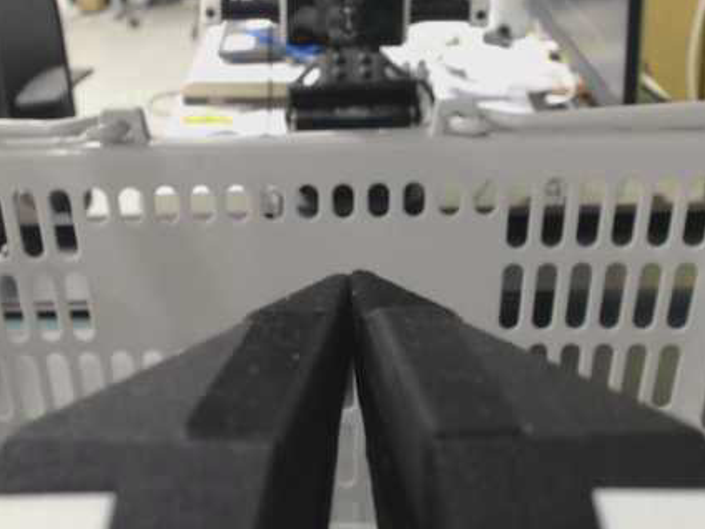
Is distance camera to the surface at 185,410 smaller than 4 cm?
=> no
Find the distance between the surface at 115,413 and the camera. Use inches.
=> roughly 3.6 in
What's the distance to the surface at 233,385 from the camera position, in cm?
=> roughly 10.0 cm
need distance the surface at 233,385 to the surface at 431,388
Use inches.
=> roughly 0.7 in
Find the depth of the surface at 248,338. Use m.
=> roughly 0.117 m
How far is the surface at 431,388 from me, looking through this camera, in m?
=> roughly 0.102 m
